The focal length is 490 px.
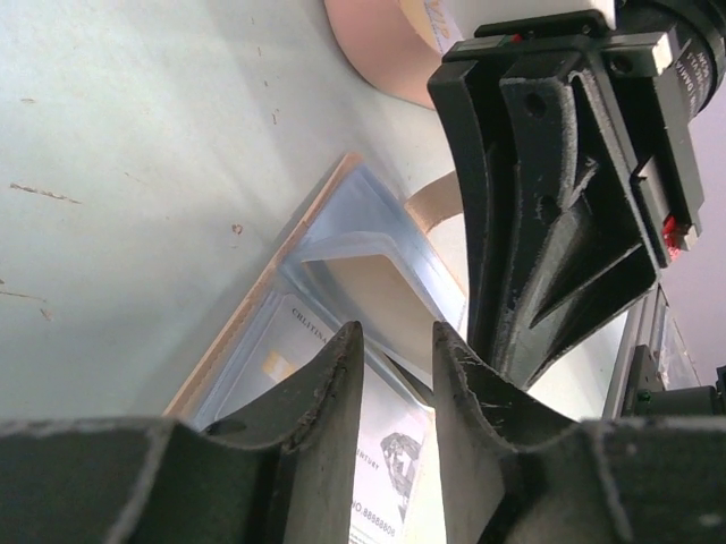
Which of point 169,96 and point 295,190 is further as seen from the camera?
point 295,190

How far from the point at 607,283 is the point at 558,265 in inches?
1.29

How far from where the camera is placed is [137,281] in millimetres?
147

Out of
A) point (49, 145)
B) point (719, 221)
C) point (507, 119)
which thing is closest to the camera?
point (49, 145)

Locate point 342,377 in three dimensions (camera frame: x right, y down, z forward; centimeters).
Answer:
(-0.4, 2.1, 9.8)

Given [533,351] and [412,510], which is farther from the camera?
[412,510]

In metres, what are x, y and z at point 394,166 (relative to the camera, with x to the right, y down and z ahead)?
(0.017, -0.057, 0.260)

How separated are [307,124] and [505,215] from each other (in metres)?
0.100

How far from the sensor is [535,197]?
15.0 centimetres

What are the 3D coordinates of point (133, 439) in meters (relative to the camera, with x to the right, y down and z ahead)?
(-0.015, 0.011, 0.034)

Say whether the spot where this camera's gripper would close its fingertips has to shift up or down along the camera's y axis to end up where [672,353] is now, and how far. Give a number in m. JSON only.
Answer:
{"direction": "down", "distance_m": 0.085}

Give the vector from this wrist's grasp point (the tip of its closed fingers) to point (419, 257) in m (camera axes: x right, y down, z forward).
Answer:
(0.017, -0.025, 0.089)

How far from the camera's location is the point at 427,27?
230 mm

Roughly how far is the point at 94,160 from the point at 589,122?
14.3cm

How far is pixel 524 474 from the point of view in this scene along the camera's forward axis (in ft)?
0.146

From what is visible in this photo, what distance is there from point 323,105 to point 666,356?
0.535m

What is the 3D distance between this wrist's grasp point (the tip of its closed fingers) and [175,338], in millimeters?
66

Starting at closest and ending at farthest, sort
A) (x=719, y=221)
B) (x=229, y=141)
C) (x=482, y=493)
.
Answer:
(x=482, y=493), (x=229, y=141), (x=719, y=221)

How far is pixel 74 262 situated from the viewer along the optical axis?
0.136m

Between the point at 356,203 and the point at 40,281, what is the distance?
4.88 inches

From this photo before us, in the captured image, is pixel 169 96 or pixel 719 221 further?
pixel 719 221

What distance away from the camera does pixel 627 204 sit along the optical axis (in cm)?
14.9

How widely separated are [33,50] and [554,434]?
167 millimetres

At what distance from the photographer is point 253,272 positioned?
17.7 cm

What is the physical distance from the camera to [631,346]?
18.60 inches

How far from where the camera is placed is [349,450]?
0.358 feet

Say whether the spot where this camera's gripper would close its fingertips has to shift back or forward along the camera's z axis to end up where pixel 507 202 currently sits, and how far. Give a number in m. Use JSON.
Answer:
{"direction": "forward", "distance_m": 0.022}
